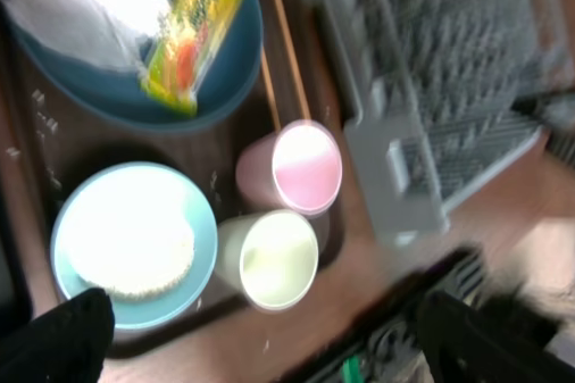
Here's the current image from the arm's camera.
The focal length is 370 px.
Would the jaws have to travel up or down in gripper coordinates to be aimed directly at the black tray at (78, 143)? It's down.
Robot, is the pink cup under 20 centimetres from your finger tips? no
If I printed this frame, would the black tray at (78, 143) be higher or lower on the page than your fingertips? The black tray at (78, 143) is higher in the frame.
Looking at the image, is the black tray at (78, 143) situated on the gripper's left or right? Left.
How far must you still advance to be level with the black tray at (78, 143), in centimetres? Something like 20.5 centimetres.
